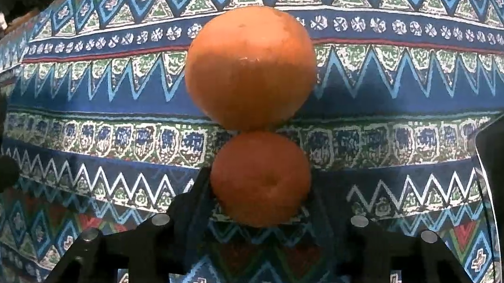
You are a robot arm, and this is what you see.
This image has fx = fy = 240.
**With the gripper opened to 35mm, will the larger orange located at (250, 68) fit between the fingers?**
no

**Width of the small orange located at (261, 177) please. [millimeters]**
42mm

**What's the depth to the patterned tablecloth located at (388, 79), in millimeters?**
139mm

